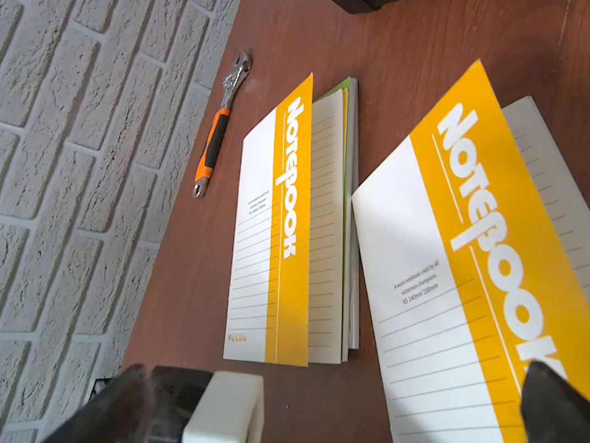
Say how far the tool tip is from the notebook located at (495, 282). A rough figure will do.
12 cm

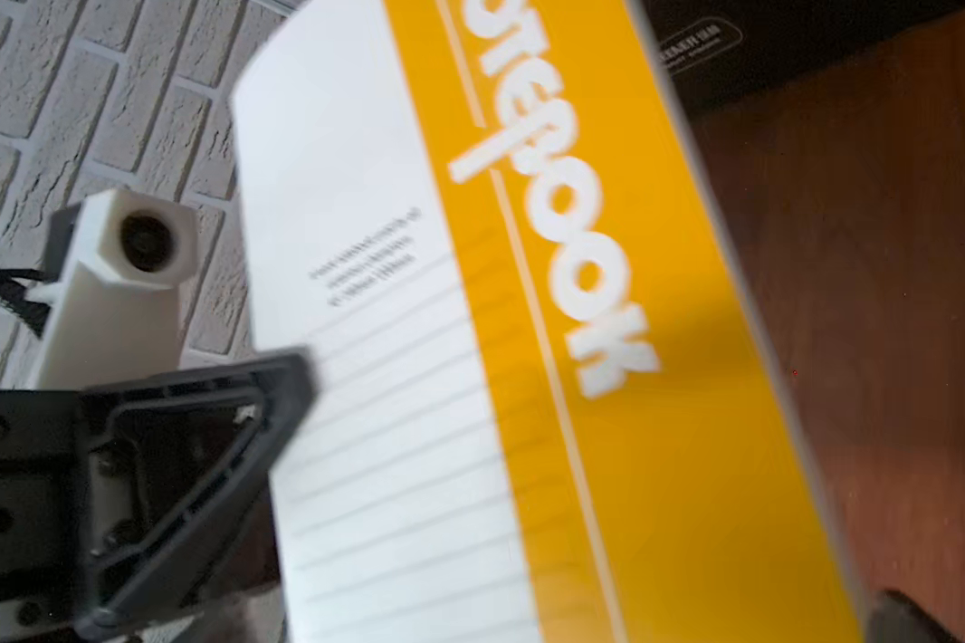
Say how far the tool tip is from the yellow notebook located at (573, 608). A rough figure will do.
3 cm

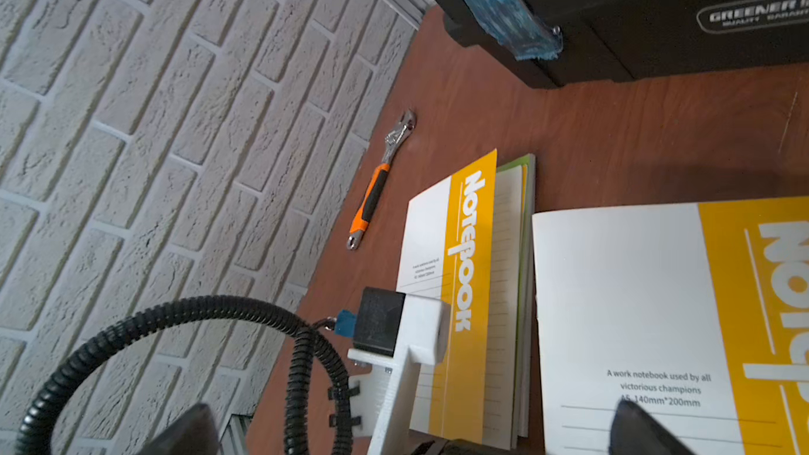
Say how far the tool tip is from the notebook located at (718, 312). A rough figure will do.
16 cm

